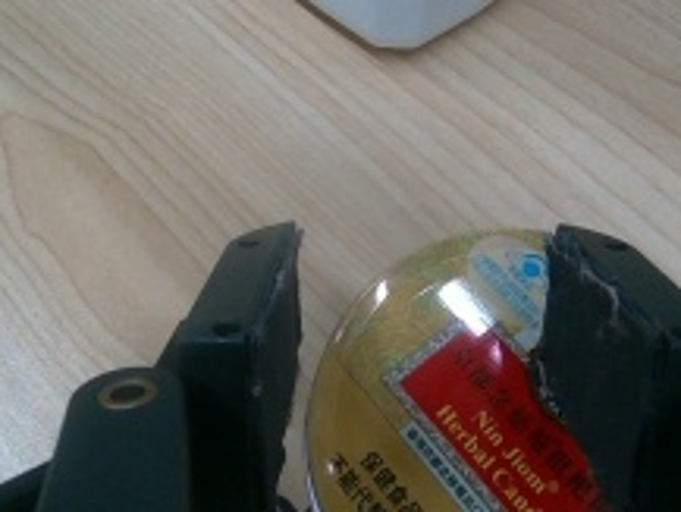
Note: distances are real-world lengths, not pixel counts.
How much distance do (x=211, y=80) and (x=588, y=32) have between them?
9.7cm

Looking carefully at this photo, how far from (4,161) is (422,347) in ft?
0.35

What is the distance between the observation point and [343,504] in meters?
0.10

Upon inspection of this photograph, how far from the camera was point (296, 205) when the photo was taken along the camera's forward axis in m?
0.15

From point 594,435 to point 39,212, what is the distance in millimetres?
121

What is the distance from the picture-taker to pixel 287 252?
0.09 meters

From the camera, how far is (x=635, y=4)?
0.584 feet

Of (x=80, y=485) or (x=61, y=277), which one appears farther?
(x=61, y=277)

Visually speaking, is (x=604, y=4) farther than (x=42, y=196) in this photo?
Yes

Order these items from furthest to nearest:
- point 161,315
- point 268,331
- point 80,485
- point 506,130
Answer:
point 506,130, point 161,315, point 268,331, point 80,485

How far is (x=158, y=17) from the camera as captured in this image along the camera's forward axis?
176mm

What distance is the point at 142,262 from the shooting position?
5.67 inches

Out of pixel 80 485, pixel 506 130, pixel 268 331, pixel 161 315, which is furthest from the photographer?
pixel 506 130

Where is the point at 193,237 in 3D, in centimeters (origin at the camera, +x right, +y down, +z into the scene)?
(-3.1, -0.4, 14.7)

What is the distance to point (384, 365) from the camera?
0.356ft

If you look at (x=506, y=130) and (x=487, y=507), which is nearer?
(x=487, y=507)

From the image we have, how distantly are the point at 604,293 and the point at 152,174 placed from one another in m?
0.11

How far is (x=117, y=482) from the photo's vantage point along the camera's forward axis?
58 millimetres

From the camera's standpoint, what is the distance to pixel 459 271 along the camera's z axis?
0.381 ft

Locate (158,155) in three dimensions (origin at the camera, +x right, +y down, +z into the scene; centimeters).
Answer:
(-4.1, -2.3, 15.7)

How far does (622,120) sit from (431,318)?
0.272 feet

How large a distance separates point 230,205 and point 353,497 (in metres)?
0.07

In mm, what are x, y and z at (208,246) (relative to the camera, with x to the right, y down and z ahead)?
(-28, -2, 146)
